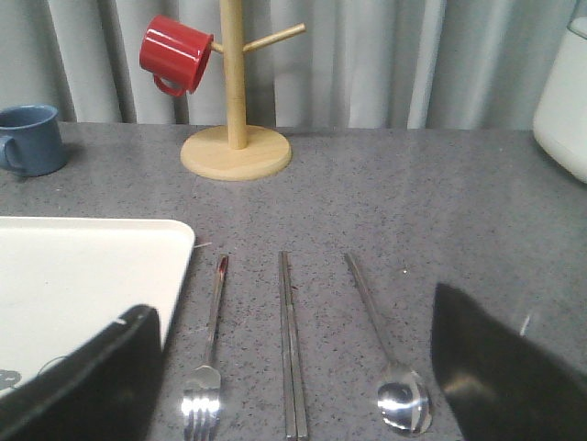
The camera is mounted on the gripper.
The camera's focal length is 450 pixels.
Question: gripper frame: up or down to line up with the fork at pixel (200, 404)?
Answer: down

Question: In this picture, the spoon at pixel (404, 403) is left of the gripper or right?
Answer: right

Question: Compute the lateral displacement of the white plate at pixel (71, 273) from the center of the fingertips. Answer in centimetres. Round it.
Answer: 20cm left

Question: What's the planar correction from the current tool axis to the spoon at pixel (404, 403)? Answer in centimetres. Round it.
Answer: 7cm right, 16cm down

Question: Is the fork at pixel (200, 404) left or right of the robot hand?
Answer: left

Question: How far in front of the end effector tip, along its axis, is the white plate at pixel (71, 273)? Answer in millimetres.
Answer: 267mm

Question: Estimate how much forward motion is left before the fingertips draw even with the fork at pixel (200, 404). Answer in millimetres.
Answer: 141mm

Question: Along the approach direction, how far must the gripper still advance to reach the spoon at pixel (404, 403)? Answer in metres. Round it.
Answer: 0.15m

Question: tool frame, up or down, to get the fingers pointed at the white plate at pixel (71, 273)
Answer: down

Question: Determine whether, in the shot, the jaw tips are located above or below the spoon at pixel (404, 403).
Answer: above

